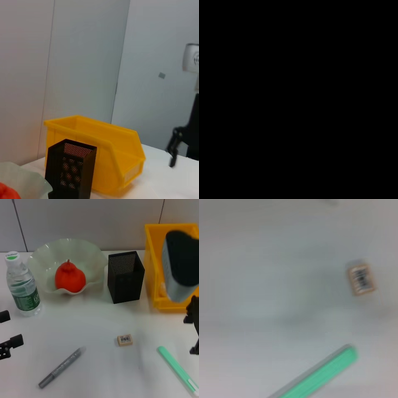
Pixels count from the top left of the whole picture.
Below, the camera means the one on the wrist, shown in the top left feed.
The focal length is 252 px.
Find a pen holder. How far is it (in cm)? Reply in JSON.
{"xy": [69, 170], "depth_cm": 44.5}
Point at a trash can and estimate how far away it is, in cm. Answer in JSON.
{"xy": [101, 154], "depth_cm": 52.3}
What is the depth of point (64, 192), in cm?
45.2
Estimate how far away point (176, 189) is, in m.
0.609
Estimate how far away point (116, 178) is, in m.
0.511
